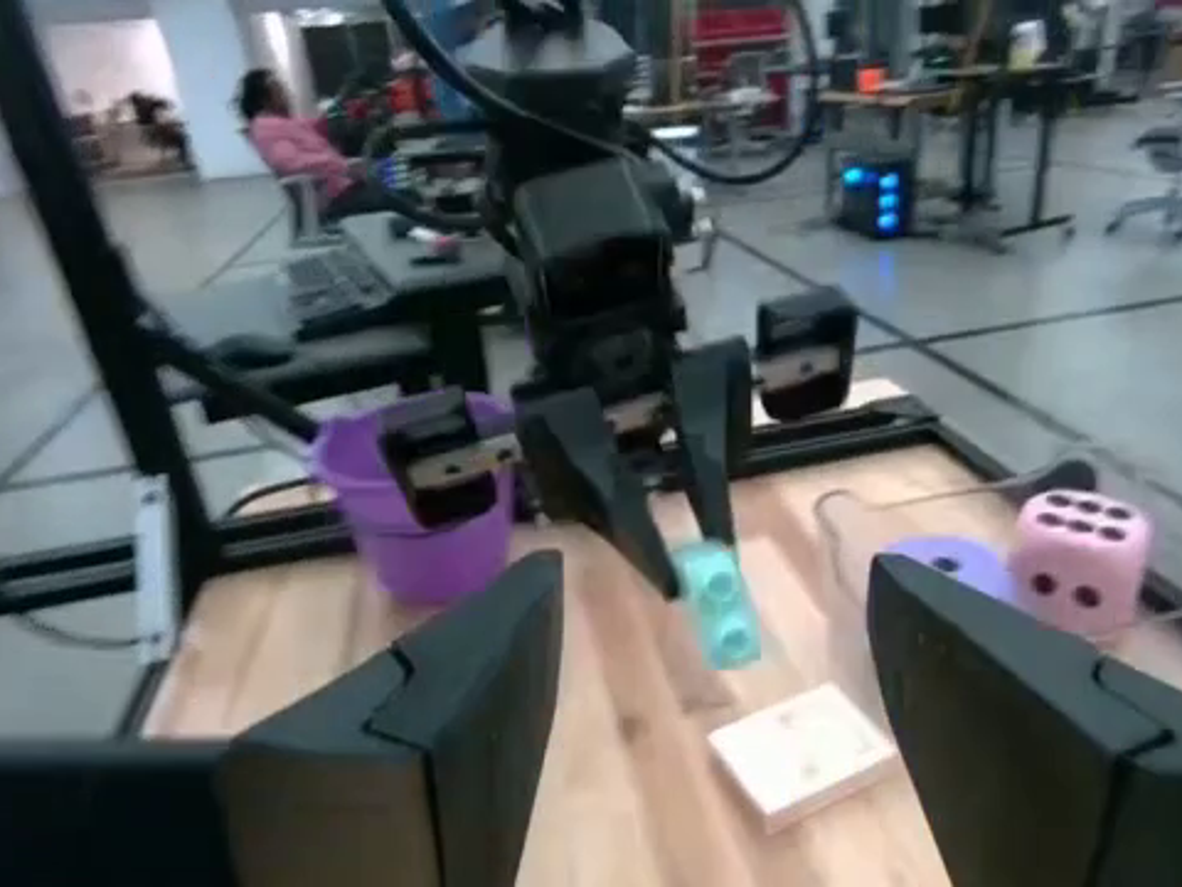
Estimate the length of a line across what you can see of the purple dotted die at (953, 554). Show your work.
True span ~ 6.9 cm
Endpoints: (912, 537), (1013, 581)
Apparent span = sqrt((1013 - 912)**2 + (581 - 537)**2) = 110 px
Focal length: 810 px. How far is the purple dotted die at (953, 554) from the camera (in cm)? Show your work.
Distance from the camera = focal length * true span / apparent span = 810 * 6.9 / 110 = 50.8 cm
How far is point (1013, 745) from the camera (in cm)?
7.2
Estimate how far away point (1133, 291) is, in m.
3.853
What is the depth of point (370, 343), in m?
1.071
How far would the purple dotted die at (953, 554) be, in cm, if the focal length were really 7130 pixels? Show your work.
Distance from the camera = focal length * true span / apparent span = 7130 * 6.9 / 110 = 447.2 cm
